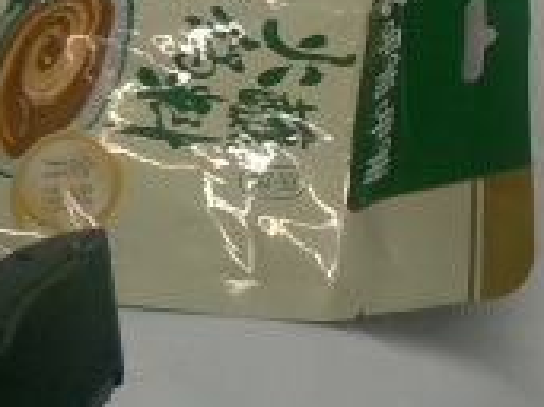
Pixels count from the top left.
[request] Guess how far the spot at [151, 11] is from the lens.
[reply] 202 mm
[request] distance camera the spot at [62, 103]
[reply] 193 mm
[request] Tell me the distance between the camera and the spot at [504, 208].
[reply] 131 mm
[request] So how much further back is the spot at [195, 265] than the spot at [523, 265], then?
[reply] 47 mm
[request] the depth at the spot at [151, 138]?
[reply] 186 mm
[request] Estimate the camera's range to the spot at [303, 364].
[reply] 155 mm
